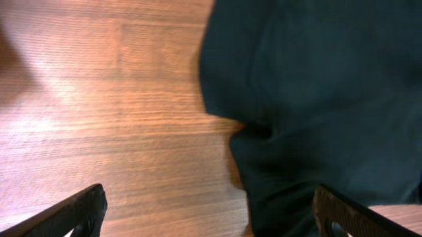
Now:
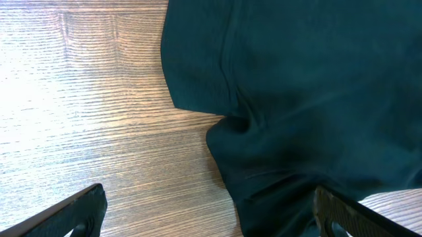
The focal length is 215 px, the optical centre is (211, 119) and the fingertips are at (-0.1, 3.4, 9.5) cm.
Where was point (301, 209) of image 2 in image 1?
[309, 213]
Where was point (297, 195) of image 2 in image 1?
[304, 201]
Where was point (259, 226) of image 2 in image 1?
[269, 227]
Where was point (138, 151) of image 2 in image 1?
[170, 148]
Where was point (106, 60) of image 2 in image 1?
[150, 67]
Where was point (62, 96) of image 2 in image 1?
[110, 95]
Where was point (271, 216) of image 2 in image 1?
[280, 219]
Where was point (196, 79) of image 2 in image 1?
[226, 89]
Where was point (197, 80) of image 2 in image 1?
[227, 90]
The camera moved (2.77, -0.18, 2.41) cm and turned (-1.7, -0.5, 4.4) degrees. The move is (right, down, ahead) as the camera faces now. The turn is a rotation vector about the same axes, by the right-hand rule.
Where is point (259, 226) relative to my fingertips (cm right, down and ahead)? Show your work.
Match in image 1: (269, 227)
Lens distortion: small
Without the rotation = (269, 227) rotated by (1.7, 0.5, -4.4) degrees = (278, 215)
Shift in x = 278 − 259 = 19 px
Pixels from centre = 278 − 211 = 67 px
Depth = (focal length × move right − pixels from centre × move ahead) ÷ shift = (215 × 2.77 − 67 × 2.41) ÷ 19 = (595.55 − 161.47) ÷ 19 = 434.08 ÷ 19 = 22.8 cm
Right of the camera ≈ 5.2 cm
Down from the camera ≈ 11.5 cm
From the fingertips = (right, down, depth) − fingertips = (5.2, 11.5, 22.8) − (-0.1, 3.4, 9.5) = (5.3, 8.1, 13.3) cm
Between the fingers? no
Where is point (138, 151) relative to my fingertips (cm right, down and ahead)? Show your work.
Match in image 1: (170, 148)
Lens distortion: small
Without the rotation = (170, 148) rotated by (1.7, 0.5, -4.4) degrees = (174, 144)
Shift in x = 174 − 138 = 36 px
Pixels from centre = 174 − 211 = -37 px
Depth = (focal length × move right − pixels from centre × move ahead) ÷ shift = (215 × 2.77 − (-37) × 2.41) ÷ 36 = (595.55 − (-89.17)) ÷ 36 = 684.72 ÷ 36 = 19.0 cm
Right of the camera = (x − centre x) × depth ÷ focal length = (138 − 211) × 19.0 ÷ 215 = -6.5 cm
Down from the camera = (y − centre y) × depth ÷ focal length = (151 − 119) × 19.0 ÷ 215 = 2.8 cm
From the fingertips = (right, down, depth) − fingertips = (-6.5, 2.8, 19.0) − (-0.1, 3.4, 9.5) = (-6.4, -0.6, 9.5) cm
Between the fingers? no
